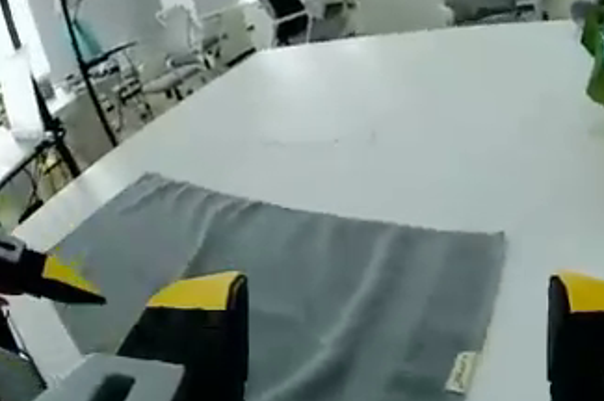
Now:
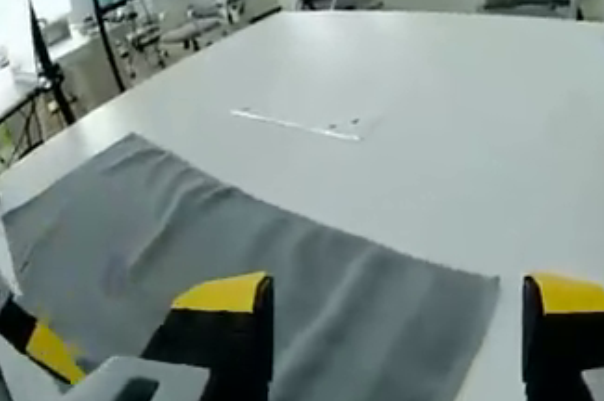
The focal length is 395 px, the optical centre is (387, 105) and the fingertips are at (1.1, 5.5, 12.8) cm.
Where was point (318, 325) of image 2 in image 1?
[360, 294]
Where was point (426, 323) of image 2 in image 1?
[450, 276]
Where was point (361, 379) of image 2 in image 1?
[405, 328]
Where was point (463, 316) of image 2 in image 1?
[480, 267]
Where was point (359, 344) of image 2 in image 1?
[396, 303]
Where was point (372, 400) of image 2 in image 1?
[418, 342]
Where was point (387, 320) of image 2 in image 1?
[416, 281]
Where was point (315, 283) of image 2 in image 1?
[350, 263]
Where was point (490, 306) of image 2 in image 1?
[500, 255]
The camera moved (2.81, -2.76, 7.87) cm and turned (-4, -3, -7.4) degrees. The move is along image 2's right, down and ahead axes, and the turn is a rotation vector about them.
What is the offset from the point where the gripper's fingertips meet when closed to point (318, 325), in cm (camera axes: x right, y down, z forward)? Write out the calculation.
Match in image 1: (360, 294)
Lens distortion: too large to triangulate
Depth ≈ 29.2 cm
Right of the camera ≈ -5.8 cm
Down from the camera ≈ 18.7 cm
From the fingertips = (right, down, depth) − fingertips = (-5.8, 18.7, 29.2) − (1.1, 5.5, 12.8) = (-6.9, 13.2, 16.4) cm
Between the fingers? no
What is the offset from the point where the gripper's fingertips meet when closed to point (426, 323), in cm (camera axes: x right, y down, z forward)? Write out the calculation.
Match in image 1: (450, 276)
Lens distortion: too large to triangulate
Depth ≈ 28.4 cm
Right of the camera ≈ 3.2 cm
Down from the camera ≈ 17.8 cm
From the fingertips = (right, down, depth) − fingertips = (3.2, 17.8, 28.4) − (1.1, 5.5, 12.8) = (2.1, 12.3, 15.6) cm
Between the fingers? no
